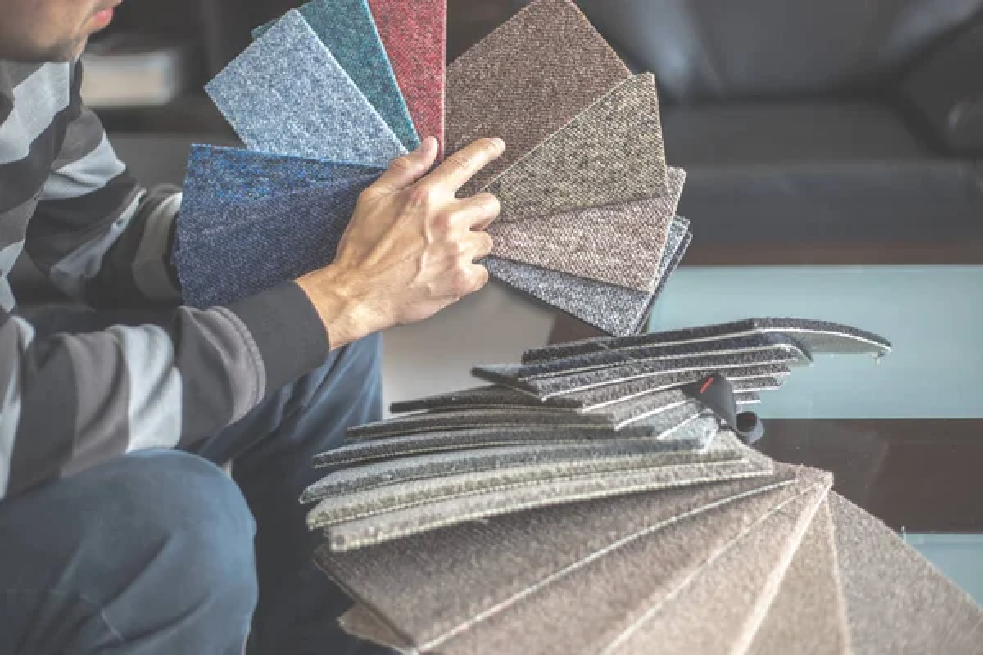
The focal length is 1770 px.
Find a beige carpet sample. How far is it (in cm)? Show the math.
Position in the image: (597, 239)
Edges: (492, 252), (667, 231)
Size in the image = √((667 − 492)² + (252 − 231)²) = 176 px
Physical size ≈ 11.9 cm
Depth = focal length × physical size ÷ size in the image = 1770 × 11.9 ÷ 176 = 119.7 cm
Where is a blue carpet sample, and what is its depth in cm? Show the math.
Position in the image: (259, 220)
Edges: (174, 259), (379, 169)
Size in the image = √((379 − 174)² + (259 − 169)²) = 224 px
Physical size ≈ 15.3 cm
Depth = focal length × physical size ÷ size in the image = 1770 × 15.3 ÷ 224 = 120.9 cm
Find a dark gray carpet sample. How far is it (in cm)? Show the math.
Position in the image: (523, 555)
Edges: (356, 598), (792, 483)
Size in the image = √((792 − 356)² + (598 − 483)²) = 451 px
Physical size ≈ 25.8 cm
Depth = focal length × physical size ÷ size in the image = 1770 × 25.8 ÷ 451 = 101.3 cm
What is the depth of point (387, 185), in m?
1.181
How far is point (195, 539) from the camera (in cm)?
109.6
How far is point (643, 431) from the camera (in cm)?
103.3
